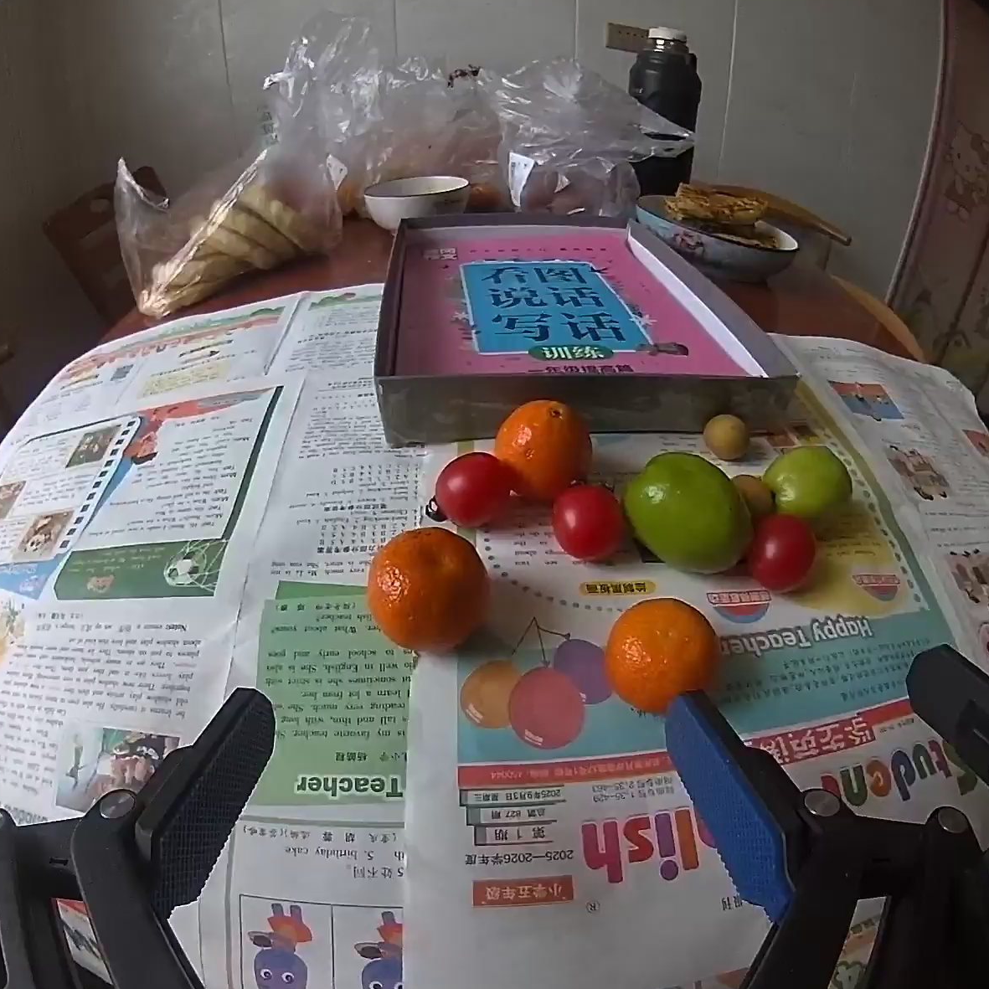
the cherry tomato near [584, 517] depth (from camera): 8 inches
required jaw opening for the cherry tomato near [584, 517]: 1 inch
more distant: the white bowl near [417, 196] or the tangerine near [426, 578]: The white bowl
